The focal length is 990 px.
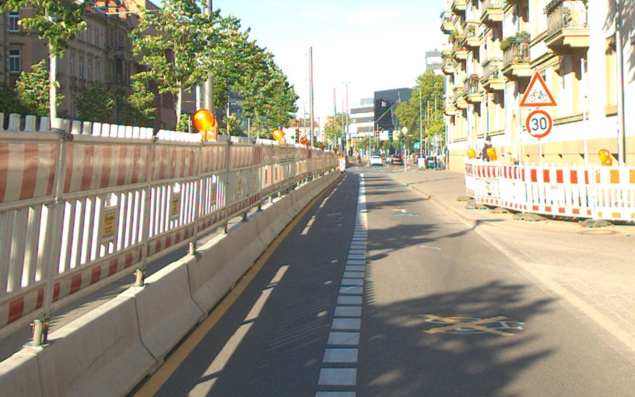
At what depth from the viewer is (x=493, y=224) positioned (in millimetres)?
19333

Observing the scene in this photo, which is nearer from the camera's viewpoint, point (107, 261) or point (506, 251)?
point (107, 261)

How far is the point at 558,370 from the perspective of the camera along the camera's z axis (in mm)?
7058

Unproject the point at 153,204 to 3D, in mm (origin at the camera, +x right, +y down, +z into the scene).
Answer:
(-1214, 37, 7447)

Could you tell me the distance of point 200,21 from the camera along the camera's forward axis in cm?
2506

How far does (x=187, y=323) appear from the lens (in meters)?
8.25

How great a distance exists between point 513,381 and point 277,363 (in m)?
1.75

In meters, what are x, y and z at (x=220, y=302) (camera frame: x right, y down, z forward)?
(-0.93, 0.96, 9.73)

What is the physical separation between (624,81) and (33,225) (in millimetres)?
22214

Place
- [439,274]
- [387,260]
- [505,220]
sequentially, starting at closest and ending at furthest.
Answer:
[439,274] → [387,260] → [505,220]

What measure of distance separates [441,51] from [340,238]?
2453 inches

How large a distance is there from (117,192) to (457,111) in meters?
70.7

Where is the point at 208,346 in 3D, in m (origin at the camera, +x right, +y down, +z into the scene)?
(-0.87, 1.13, 8.09)

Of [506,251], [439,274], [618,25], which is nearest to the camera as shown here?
[439,274]

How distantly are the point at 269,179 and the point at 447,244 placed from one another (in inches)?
132

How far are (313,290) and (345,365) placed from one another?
3.87 meters

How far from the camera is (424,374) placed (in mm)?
6949

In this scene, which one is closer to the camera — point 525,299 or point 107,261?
point 107,261

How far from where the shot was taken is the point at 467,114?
68296mm

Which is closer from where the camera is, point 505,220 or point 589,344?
point 589,344

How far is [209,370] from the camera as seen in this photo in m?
7.20

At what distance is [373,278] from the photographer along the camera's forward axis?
12067 millimetres

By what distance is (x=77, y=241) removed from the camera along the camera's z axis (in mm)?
5617
